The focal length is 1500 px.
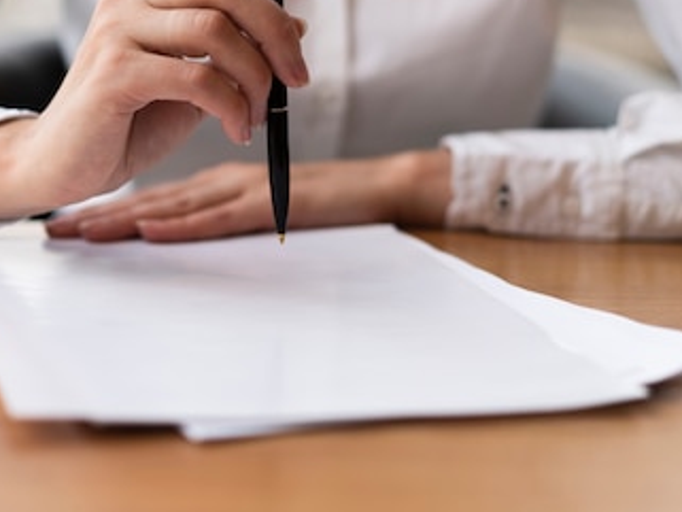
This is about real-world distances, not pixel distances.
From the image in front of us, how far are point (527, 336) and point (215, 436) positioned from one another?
0.21 m

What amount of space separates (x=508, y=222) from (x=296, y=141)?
1.32 ft

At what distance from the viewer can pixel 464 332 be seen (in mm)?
716

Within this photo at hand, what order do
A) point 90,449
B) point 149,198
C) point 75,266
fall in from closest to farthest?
point 90,449 < point 75,266 < point 149,198

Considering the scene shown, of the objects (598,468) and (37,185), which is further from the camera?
(37,185)

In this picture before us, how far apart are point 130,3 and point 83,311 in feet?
0.73

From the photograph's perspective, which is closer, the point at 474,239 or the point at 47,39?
the point at 474,239

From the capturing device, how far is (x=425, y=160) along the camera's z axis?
1150 millimetres

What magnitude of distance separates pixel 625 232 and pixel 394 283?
35 cm

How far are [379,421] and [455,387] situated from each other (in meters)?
0.05

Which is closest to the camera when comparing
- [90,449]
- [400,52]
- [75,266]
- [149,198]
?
[90,449]

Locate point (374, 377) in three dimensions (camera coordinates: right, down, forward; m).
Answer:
(0.01, 0.05, 0.62)

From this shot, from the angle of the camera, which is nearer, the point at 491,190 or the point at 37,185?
the point at 37,185

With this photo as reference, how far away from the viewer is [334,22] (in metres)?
1.45

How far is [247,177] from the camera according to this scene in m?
1.07

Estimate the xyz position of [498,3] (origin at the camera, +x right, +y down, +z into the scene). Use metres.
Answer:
(0.15, -0.25, 1.47)

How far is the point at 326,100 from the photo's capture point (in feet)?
4.84

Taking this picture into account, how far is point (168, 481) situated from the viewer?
501mm

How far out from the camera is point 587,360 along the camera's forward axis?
0.67m

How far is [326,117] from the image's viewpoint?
148 cm

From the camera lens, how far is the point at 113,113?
34.8 inches

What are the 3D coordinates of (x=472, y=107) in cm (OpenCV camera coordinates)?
(13, -15, 154)

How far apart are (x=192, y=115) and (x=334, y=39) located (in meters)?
0.52
